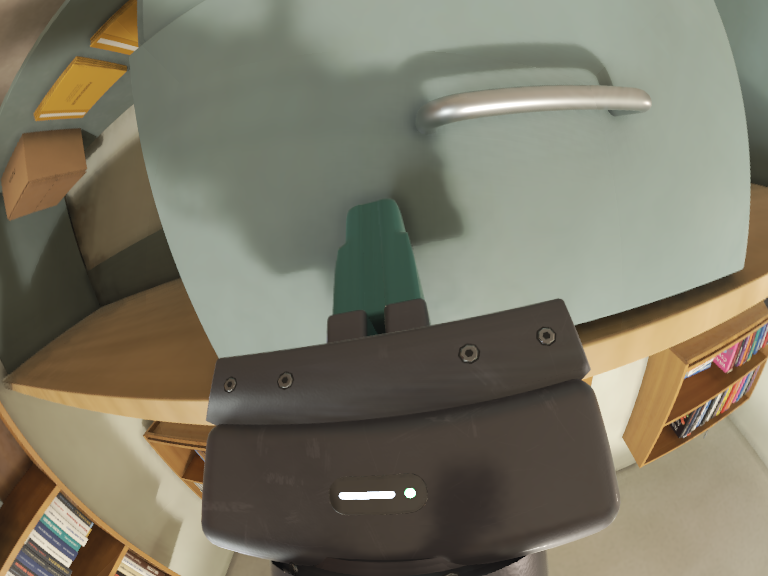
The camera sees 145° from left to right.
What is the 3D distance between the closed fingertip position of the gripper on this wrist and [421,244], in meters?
0.021

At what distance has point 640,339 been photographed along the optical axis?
0.468 ft

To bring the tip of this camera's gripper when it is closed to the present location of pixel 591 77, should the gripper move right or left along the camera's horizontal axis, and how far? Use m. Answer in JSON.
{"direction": "right", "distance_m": 0.102}

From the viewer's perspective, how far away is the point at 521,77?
10.4cm

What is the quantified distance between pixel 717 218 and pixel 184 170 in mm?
336

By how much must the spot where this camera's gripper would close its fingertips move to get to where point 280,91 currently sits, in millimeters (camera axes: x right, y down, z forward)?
(-47, -69, -15)

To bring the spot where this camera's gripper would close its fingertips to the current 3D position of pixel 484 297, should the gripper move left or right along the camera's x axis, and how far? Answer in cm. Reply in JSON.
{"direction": "right", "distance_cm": 5.1}

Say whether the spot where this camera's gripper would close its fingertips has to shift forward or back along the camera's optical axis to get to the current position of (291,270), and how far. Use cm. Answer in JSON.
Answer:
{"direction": "forward", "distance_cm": 2.0}

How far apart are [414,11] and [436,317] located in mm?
151

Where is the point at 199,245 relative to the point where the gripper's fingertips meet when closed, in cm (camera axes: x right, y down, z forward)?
(-10.2, -0.1, 1.8)

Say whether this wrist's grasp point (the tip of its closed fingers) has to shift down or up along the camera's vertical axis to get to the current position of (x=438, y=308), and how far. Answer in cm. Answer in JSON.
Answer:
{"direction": "down", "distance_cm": 3.3}

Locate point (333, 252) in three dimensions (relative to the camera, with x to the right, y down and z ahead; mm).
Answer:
(-24, -17, 144)

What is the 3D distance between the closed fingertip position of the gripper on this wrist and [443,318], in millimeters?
55

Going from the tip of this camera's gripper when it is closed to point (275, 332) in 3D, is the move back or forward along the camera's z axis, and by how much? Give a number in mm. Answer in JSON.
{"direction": "forward", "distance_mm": 35}

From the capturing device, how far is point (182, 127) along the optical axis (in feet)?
0.399

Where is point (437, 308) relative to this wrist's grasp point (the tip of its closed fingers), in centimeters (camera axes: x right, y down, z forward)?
(2.8, 3.3, 2.2)

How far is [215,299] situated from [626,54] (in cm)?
27.0

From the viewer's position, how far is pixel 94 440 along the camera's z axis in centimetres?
73.8

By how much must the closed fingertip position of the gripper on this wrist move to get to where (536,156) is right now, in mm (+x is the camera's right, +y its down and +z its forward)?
(71, -38, -11)

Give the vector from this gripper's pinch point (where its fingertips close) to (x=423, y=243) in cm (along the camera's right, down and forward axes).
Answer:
(1.9, 0.2, 1.0)
